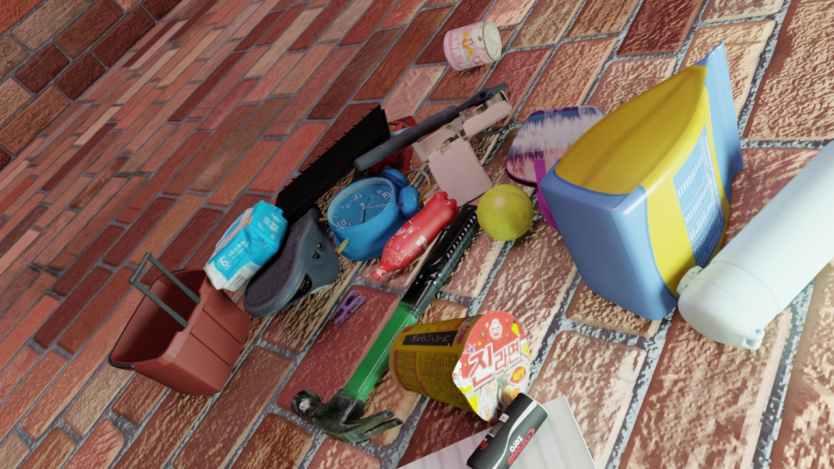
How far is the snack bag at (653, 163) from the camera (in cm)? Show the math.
Edge pixels: (560, 235), (738, 124)
Actual size ≈ 19.2 cm
Size in pixels = √((738 − 560)² + (235 − 124)²) = 210 px
Focal length ≈ 600 px
Depth = focal length × actual size ÷ size in pixels = 600 × 19.2 ÷ 210 = 54.9 cm
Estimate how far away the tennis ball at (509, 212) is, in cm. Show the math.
Edge pixels: (476, 212), (534, 212)
Actual size ≈ 6.6 cm
Size in pixels = 534 − 476 = 58 px
Depth = focal length × actual size ÷ size in pixels = 600 × 6.6 ÷ 58 = 68.3 cm
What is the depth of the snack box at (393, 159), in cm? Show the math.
Edge pixels: (400, 118), (376, 175)
Actual size ≈ 9.7 cm
Size in pixels = √((400 − 376)² + (175 − 118)²) = 62 px
Depth = focal length × actual size ÷ size in pixels = 600 × 9.7 ÷ 62 = 93.9 cm
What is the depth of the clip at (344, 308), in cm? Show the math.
Edge pixels: (357, 292), (333, 324)
Actual size ≈ 5.1 cm
Size in pixels = √((357 − 333)² + (324 − 292)²) = 40 px
Depth = focal length × actual size ÷ size in pixels = 600 × 5.1 ÷ 40 = 76.5 cm
